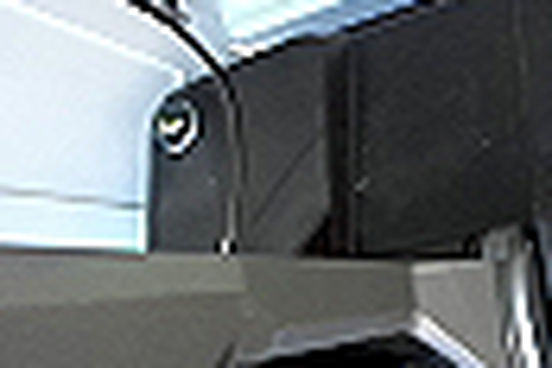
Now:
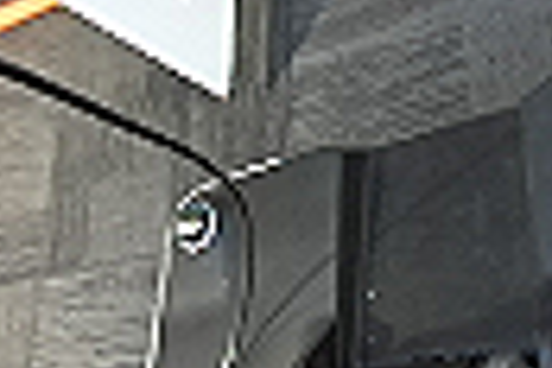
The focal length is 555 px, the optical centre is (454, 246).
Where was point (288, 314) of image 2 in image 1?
[279, 209]
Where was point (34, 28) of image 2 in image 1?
out of view
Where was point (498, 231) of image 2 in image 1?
[490, 112]
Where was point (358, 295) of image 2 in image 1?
[350, 186]
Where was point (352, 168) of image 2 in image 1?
[337, 55]
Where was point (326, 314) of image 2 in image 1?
[319, 207]
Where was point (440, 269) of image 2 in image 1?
[433, 154]
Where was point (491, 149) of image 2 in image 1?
[481, 27]
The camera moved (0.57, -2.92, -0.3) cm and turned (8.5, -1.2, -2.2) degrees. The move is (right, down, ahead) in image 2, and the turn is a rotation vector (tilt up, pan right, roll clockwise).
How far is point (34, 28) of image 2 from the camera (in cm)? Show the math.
Same point in image 1: out of view, so can't triangulate
Estimated depth: about 128.9 cm
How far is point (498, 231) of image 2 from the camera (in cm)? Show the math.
Same point in image 1: (490, 112)
Lens distortion: small
With the camera's turn undone = (490, 112) rotated by (-8.5, 1.2, 2.2) degrees = (504, 198)
Disparity in y = 198 - 231 = -33 px
Pixels from centre = 198 - 246 = -48 px
Depth = (focal length * move down - pixels from centre * move ahead) / disparity = (555 * (-2.92) - (-48) * (-0.3)) / (-33) = (-1620.6 - 14.4) / (-33) = -1635 / (-33) = 49.5 cm
